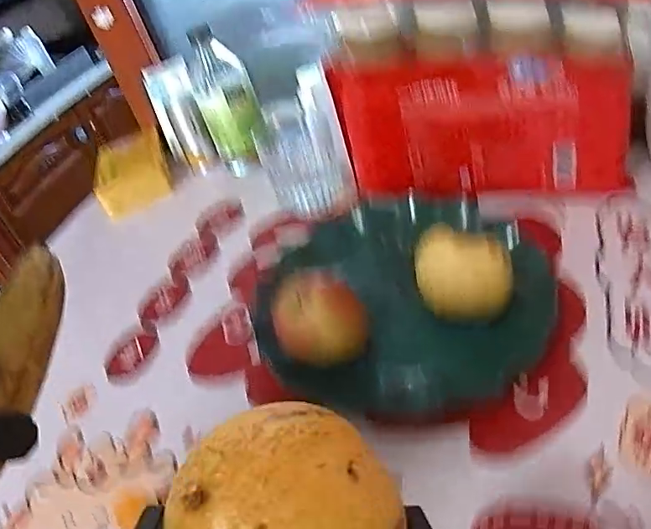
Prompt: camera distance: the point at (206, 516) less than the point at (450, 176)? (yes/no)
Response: Yes.

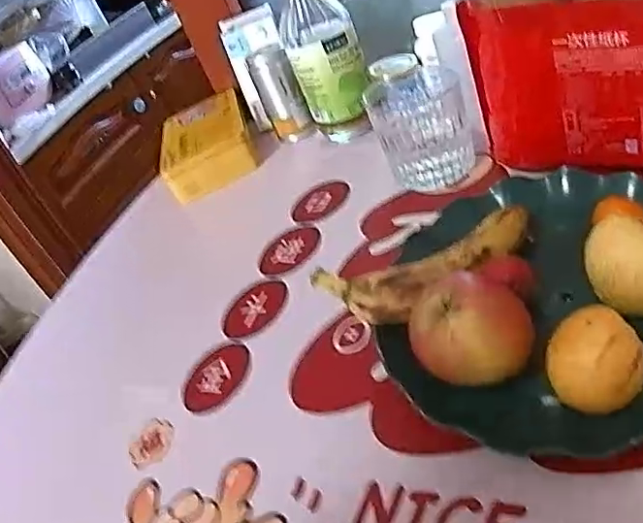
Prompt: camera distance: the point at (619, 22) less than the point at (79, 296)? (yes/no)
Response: Yes.

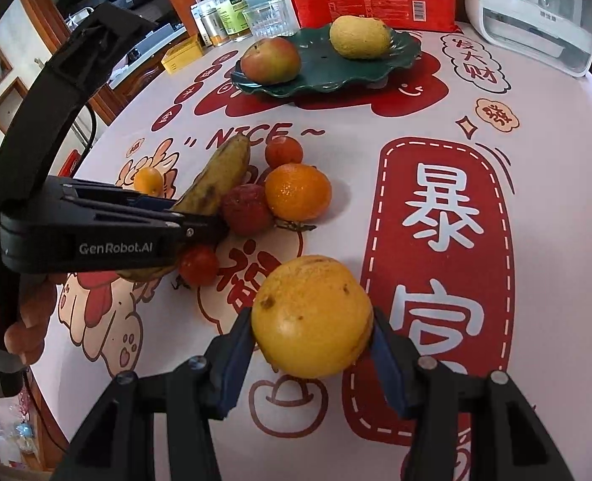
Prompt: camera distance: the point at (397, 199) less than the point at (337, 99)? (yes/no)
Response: Yes.

